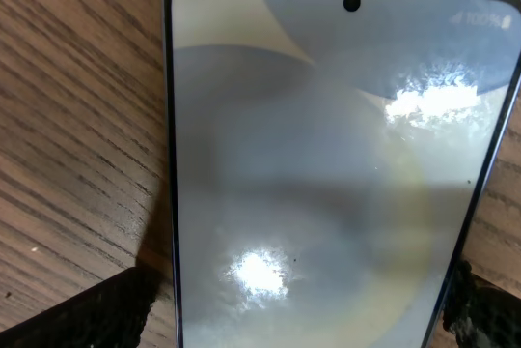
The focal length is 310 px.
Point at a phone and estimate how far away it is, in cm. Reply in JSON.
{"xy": [342, 98], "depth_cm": 7.1}
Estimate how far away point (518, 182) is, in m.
0.084
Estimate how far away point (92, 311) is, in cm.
7.1
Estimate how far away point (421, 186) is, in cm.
7.8
